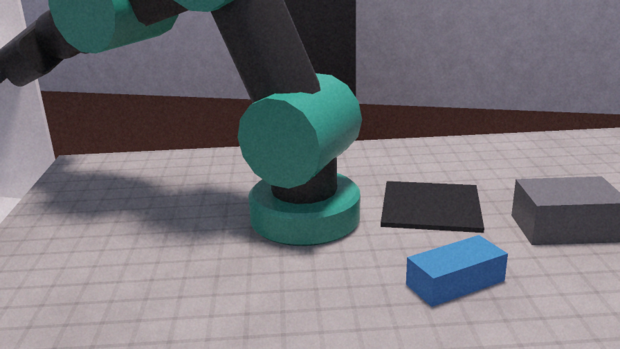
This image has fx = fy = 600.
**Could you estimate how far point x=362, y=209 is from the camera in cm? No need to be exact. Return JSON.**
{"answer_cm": 64}

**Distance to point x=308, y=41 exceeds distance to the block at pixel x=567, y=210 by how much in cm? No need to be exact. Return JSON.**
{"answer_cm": 194}

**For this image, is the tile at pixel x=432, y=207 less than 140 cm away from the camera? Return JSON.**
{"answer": true}

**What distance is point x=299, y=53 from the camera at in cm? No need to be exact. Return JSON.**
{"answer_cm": 55}

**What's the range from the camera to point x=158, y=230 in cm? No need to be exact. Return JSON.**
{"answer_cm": 61}

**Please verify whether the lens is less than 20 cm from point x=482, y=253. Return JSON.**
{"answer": false}

